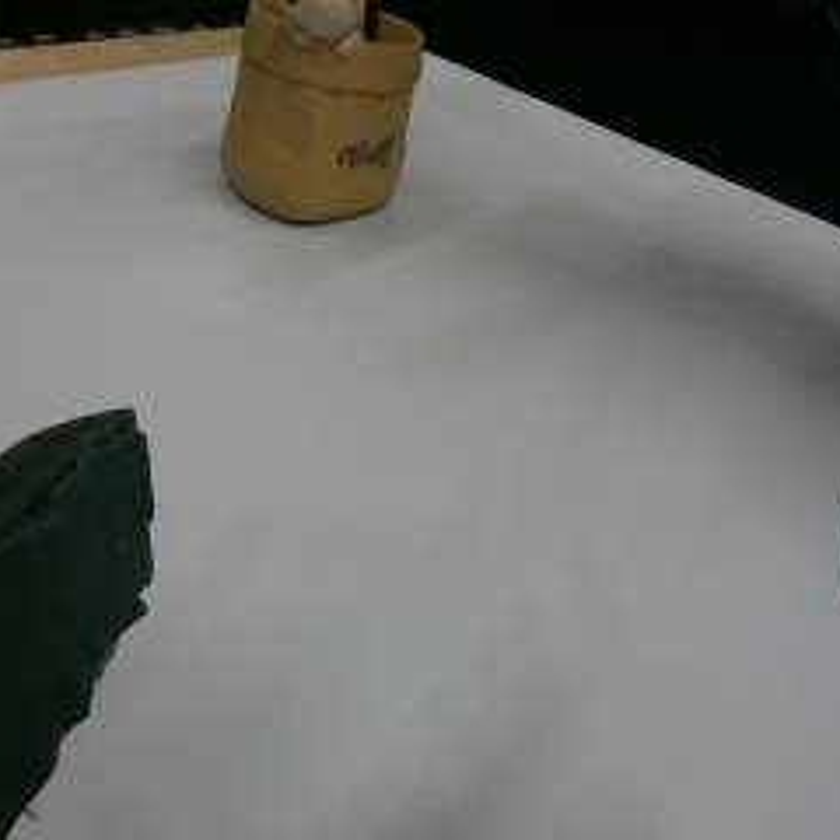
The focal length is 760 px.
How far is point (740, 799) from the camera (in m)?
0.17
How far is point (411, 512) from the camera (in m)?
0.22
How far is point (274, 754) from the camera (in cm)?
16.0
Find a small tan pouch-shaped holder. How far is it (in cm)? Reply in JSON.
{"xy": [320, 103], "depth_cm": 30.6}
